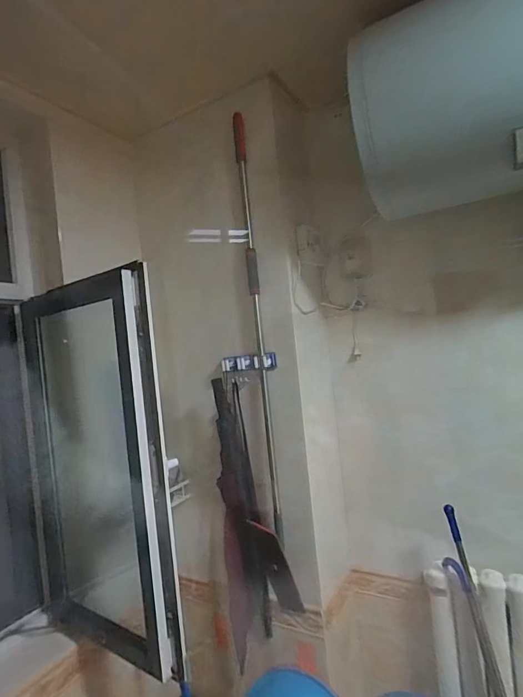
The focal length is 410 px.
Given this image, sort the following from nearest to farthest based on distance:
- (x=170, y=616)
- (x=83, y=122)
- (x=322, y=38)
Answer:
1. (x=170, y=616)
2. (x=322, y=38)
3. (x=83, y=122)

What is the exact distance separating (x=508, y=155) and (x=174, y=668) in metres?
1.357

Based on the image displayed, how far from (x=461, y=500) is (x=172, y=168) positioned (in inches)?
61.67

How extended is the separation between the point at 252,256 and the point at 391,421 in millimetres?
684

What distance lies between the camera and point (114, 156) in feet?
4.671

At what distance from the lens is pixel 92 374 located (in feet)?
3.959

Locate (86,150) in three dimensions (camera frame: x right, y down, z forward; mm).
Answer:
(-591, -669, 1390)

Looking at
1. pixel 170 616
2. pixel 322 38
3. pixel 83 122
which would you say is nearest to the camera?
pixel 170 616

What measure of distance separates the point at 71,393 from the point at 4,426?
0.802 feet

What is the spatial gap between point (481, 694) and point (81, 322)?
1554 millimetres

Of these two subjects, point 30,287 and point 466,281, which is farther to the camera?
point 466,281

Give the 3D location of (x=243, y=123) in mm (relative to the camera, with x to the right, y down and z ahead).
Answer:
(-55, -687, 1257)

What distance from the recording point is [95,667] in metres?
1.240

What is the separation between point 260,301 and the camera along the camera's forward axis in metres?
1.273

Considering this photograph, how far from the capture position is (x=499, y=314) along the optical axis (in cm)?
131.2

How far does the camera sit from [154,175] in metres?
1.431

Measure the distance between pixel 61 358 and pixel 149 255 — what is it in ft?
1.609

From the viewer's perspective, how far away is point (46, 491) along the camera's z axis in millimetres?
1241

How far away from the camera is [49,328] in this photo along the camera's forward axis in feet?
3.985

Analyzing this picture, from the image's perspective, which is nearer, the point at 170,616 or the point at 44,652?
the point at 170,616

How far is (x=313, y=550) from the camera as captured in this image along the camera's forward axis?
1223 mm

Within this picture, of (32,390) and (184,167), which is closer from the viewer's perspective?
(32,390)

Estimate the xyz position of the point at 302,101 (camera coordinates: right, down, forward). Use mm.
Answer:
(132, -802, 1336)
